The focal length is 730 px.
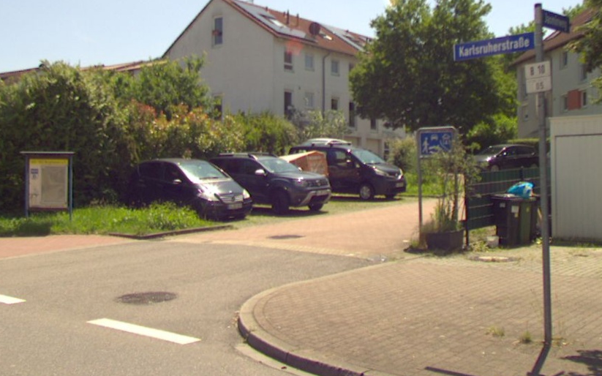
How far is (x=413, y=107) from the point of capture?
138 feet

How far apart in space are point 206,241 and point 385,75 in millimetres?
30658

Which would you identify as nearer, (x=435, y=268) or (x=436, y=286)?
(x=436, y=286)

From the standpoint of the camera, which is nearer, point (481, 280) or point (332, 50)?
point (481, 280)

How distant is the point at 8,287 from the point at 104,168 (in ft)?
37.4

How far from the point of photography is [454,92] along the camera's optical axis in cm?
4104

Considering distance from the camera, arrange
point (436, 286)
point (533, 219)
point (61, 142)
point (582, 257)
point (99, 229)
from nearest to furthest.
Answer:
1. point (436, 286)
2. point (582, 257)
3. point (533, 219)
4. point (99, 229)
5. point (61, 142)

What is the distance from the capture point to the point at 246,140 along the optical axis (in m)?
24.8

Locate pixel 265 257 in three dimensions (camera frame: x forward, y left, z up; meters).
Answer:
(11.93, 0.59, -1.10)

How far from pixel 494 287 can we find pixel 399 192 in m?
15.8

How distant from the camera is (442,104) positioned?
4748cm

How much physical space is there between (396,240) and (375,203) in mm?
10165

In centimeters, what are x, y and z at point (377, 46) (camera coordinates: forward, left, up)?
(4398, -454, 831)

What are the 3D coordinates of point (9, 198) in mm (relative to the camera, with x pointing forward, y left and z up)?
(18436, 7508, -263)

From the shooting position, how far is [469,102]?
4402cm

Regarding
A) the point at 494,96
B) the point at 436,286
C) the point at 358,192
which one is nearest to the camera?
the point at 436,286

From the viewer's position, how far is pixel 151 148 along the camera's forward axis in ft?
70.1

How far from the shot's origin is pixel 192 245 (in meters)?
13.8

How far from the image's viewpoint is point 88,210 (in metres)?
18.2

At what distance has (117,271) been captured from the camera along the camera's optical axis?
11089 mm

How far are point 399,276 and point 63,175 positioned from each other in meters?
9.73

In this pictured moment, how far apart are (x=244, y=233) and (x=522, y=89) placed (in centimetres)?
4190
